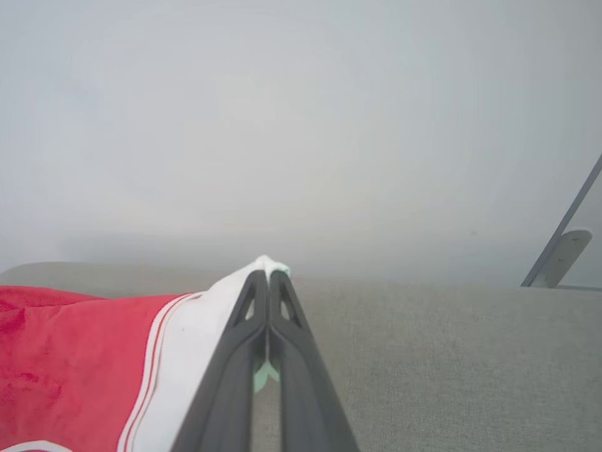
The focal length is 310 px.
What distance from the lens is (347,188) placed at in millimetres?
446

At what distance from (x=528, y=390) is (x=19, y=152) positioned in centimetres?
73.8

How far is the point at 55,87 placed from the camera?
0.368 m

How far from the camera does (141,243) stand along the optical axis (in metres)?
0.589

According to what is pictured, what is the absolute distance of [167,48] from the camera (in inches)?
12.87

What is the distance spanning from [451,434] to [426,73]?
33.3cm

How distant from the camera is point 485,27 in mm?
294

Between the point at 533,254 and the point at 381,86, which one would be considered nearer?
the point at 381,86

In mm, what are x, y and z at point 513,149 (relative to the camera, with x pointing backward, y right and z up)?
(-378, 242, 88)

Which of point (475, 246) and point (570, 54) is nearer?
point (570, 54)

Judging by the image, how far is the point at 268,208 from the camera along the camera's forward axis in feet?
1.606

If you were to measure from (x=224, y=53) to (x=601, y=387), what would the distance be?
47.8cm

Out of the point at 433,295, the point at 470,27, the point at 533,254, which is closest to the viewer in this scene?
the point at 470,27

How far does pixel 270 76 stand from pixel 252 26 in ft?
0.174

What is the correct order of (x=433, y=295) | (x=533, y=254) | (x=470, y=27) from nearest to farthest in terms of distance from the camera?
(x=470, y=27), (x=433, y=295), (x=533, y=254)

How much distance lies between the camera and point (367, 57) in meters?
0.321

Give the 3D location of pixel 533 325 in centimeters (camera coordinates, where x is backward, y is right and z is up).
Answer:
(-33.6, 23.4, -10.0)

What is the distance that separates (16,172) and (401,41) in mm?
633

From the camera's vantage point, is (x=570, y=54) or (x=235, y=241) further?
(x=235, y=241)

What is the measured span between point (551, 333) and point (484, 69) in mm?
267

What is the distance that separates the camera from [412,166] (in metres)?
0.409

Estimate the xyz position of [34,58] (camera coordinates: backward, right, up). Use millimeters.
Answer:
(-342, -334, 211)

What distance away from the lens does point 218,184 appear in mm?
465
